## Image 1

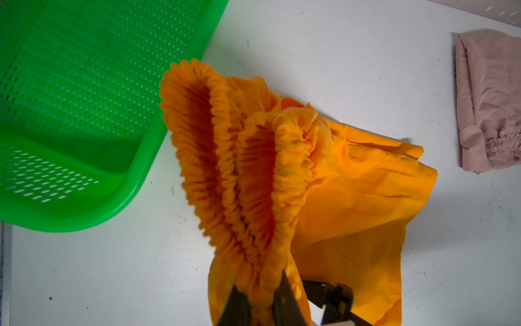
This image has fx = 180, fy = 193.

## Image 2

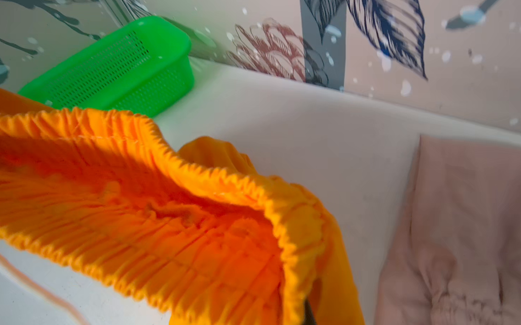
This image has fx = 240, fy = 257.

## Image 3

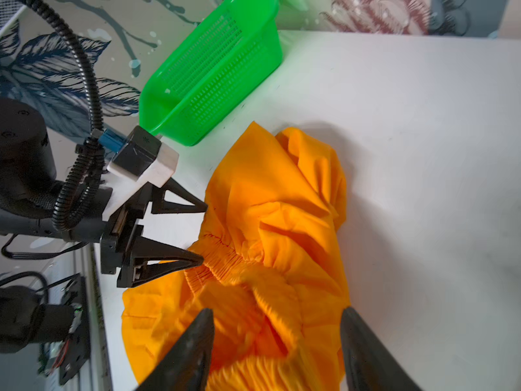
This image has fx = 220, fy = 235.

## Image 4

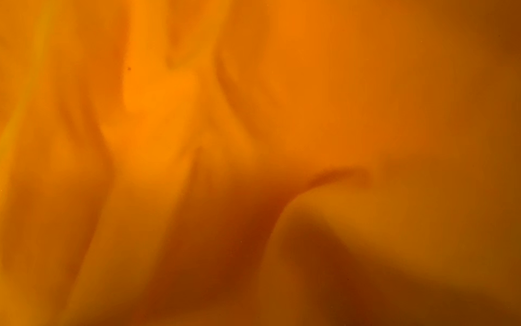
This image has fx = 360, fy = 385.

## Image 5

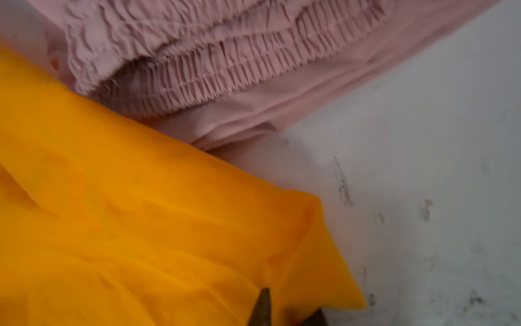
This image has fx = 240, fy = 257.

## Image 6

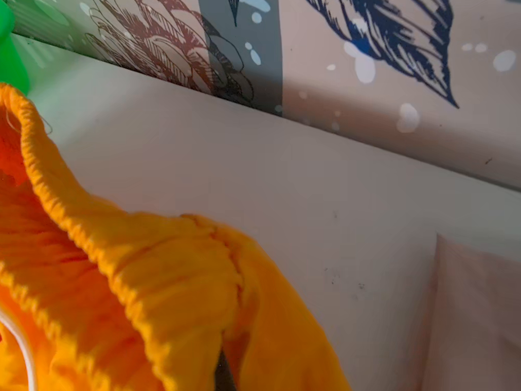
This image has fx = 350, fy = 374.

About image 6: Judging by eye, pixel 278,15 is 29.3 centimetres from the camera.
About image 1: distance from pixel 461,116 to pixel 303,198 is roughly 53.0 centimetres
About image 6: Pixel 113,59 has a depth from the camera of 45.3 centimetres.
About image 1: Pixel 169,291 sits 27.0 centimetres from the camera.
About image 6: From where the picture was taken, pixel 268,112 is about 38.5 centimetres away.
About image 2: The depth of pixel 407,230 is 29.1 centimetres.
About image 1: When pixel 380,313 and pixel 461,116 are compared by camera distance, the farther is pixel 461,116.
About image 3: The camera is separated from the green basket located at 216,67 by 41.8 centimetres.
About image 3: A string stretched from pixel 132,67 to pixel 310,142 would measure 59.0 centimetres.
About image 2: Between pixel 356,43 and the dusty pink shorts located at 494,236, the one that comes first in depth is the dusty pink shorts located at 494,236.
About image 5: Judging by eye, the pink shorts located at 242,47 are 9.9 centimetres from the camera.
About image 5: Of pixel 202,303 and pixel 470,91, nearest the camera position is pixel 470,91.
